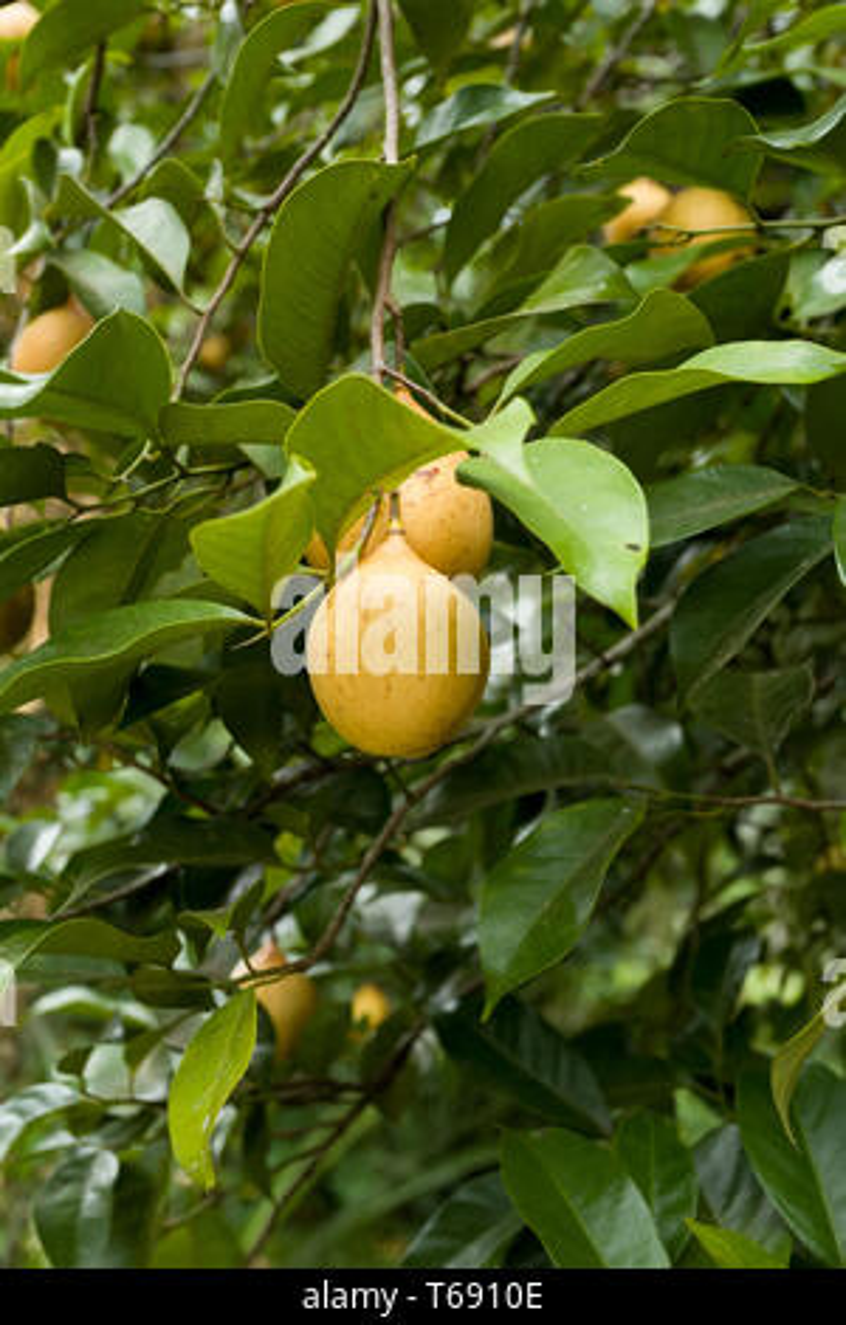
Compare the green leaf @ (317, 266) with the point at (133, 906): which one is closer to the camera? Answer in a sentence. Checking the green leaf @ (317, 266) against the point at (133, 906), the one with less depth is the green leaf @ (317, 266).
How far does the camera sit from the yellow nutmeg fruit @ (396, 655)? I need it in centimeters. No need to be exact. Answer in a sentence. Relative to the camera, the yellow nutmeg fruit @ (396, 655) sits at a depth of 65 cm.
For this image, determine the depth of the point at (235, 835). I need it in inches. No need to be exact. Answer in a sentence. The distance from the camera to the point at (235, 835) is 35 in.
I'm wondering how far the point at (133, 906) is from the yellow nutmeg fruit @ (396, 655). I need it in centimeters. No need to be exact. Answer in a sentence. distance from the yellow nutmeg fruit @ (396, 655) to the point at (133, 906) is roughly 35 cm
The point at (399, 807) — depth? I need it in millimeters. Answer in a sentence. Relative to the camera, the point at (399, 807) sits at a depth of 925 mm.
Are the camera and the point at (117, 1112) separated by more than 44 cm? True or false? True
